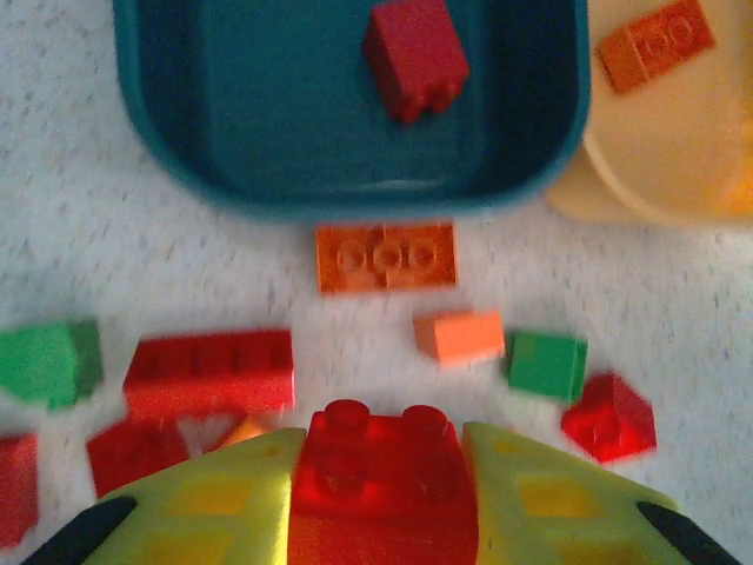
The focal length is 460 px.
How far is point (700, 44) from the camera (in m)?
0.233
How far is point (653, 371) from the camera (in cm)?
25.4
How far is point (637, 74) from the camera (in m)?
0.230
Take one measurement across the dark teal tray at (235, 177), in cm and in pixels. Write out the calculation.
True size ≈ 15.8 cm
Opposite edges: (127, 111), (587, 111)
Apparent size = 587 - 127 = 460 px
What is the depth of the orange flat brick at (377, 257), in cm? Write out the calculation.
True size ≈ 6.4 cm
Opposite edges: (315, 261), (456, 254)
Apparent size = √((456 - 315)² + (261 - 254)²) = 141 px
Depth = focal length · true size / apparent size = 460 · 6.4 / 141 = 20.9 cm
